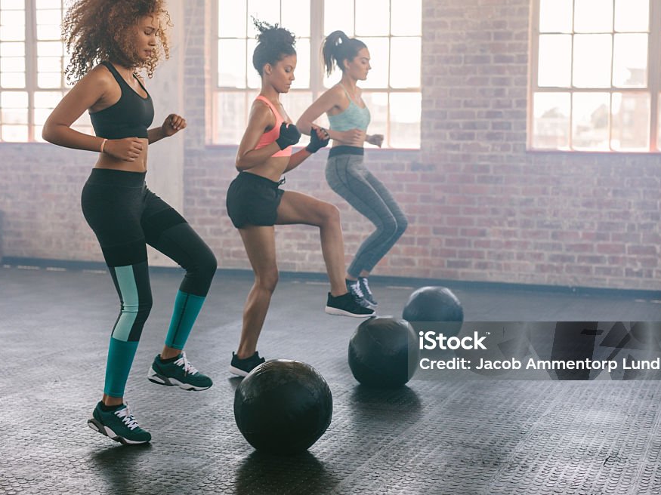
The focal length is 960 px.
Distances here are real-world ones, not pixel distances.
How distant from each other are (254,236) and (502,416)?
4.90 feet

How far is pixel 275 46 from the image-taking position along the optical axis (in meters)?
4.86

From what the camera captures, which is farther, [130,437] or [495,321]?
[495,321]

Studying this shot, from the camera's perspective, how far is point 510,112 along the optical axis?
8.60 m

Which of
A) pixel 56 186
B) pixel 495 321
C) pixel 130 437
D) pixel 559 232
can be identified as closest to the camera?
pixel 130 437

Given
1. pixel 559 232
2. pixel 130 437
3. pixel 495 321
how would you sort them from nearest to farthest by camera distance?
1. pixel 130 437
2. pixel 495 321
3. pixel 559 232

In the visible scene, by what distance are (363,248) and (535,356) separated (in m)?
1.64

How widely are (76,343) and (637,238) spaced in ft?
16.1

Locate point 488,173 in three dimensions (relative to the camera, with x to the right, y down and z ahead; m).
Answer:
(1.43, -0.67, 8.69)

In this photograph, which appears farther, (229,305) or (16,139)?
(16,139)

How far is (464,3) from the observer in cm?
864

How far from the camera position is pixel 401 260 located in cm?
901

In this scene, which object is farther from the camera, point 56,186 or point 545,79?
point 56,186

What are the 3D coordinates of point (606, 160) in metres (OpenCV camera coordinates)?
(2.40, -0.76, 8.35)

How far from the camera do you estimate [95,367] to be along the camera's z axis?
5184 mm

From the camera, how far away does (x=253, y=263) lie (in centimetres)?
479

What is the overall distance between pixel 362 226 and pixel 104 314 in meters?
2.89

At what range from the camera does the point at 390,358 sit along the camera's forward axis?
4.61 metres

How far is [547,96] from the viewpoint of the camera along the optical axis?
8.59m

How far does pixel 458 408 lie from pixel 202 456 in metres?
1.32

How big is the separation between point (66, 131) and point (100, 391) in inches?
63.0

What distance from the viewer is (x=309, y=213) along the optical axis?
510 cm

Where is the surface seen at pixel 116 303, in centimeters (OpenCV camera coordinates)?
(-172, 45, 769)
